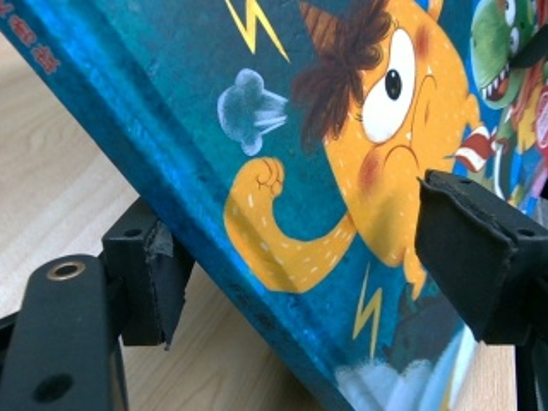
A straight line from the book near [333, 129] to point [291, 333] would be 4.8 cm long.
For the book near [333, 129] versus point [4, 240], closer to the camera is the book near [333, 129].
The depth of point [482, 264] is 7.1 cm.
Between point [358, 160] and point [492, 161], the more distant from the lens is point [492, 161].
